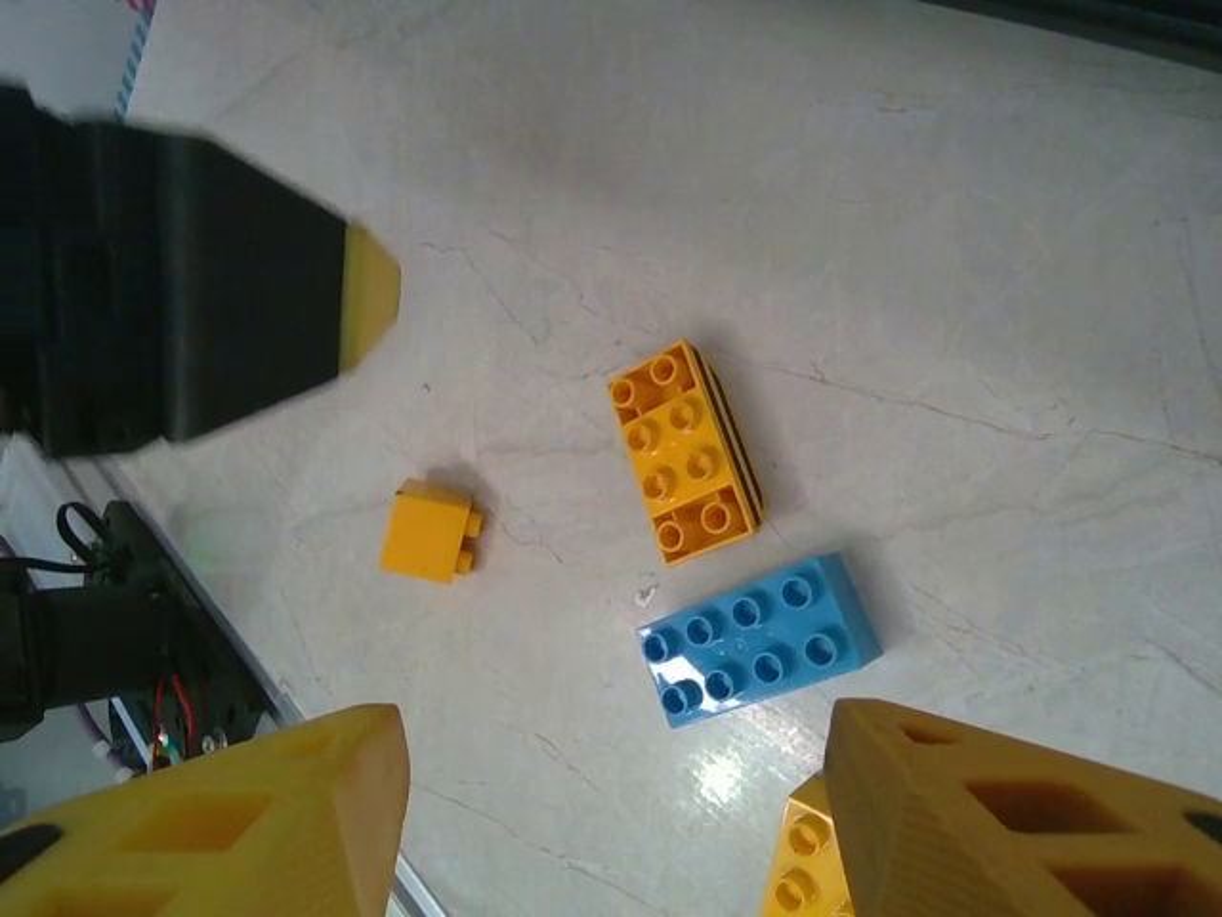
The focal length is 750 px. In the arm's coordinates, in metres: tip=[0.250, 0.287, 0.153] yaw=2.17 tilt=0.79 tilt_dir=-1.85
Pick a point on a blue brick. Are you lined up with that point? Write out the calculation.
Blue brick: pixel (758, 639)
Where the gripper would land if lowered vertically: (880, 635)
Error right in the image ≈ -0.031 m
Error up in the image ≈ -0.002 m
Image right, in the arm's axes = (cos(yaw), sin(yaw)) = (cos(2.17), sin(2.17)) = (-0.564, 0.826)
Image up, in the arm's axes = (-sin(yaw), cos(yaw)) = (-0.826, -0.564)
Move = error right × image right + error up × image up = -0.031 × (-0.564, 0.826) + (-0.002) × (-0.826, -0.564) = (0.019, -0.024) m
Target = tip + move = (0.250, 0.287) + (0.019, -0.024) = (0.269, 0.263) m
Distance to move = √(0.019² + (-0.024)²) = 0.031 m
Lined up (within 0.02 m)? 0.031 ≥ 0.02, so no
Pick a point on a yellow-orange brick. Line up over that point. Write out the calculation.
Yellow-orange brick: pixel (686, 453)
Where the gripper would land if lowered vertically: (880, 635)
Error right in the image ≈ -0.051 m
Error up in the image ≈ 0.053 m
Image right, in the arm's axes = (cos(yaw), sin(yaw)) = (cos(2.17), sin(2.17)) = (-0.564, 0.826)
Image up, in the arm's axes = (-sin(yaw), cos(yaw)) = (-0.826, -0.564)
Move = error right × image right + error up × image up = -0.051 × (-0.564, 0.826) + 0.053 × (-0.826, -0.564) = (-0.015, -0.072) m
Target = tip + move = (0.250, 0.287) + (-0.015, -0.072) = (0.235, 0.215) m
Distance to move = √((-0.015)² + (-0.072)²) = 0.074 m
Lined up already (within 0.02 m)? 0.074 ≥ 0.02, so no
